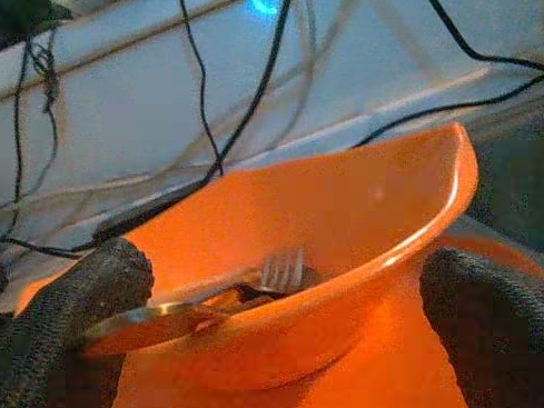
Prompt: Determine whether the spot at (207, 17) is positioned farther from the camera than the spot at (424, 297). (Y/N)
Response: Y.

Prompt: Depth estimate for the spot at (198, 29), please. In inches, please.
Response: 18.3 in.

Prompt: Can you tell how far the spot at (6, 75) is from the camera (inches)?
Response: 18.3 in.

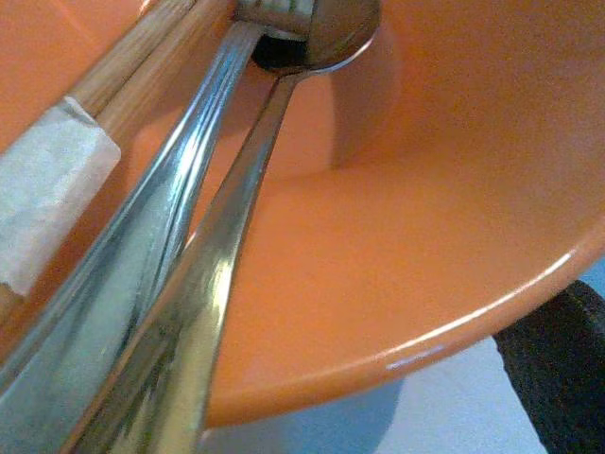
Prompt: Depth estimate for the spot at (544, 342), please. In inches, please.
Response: 2.6 in.

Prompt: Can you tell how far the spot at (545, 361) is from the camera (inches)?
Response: 2.7 in.

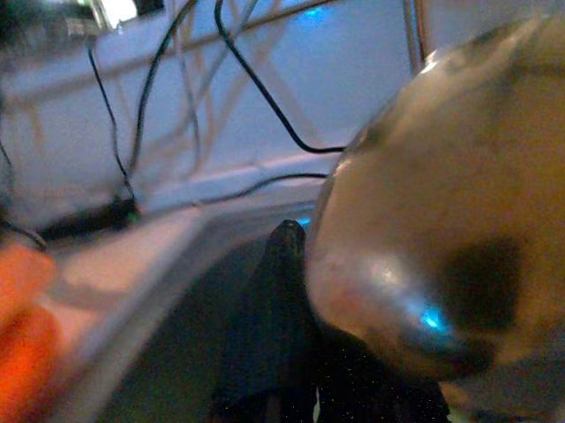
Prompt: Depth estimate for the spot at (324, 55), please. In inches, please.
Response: 14.9 in.

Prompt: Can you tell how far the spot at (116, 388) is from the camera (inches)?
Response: 9.2 in.

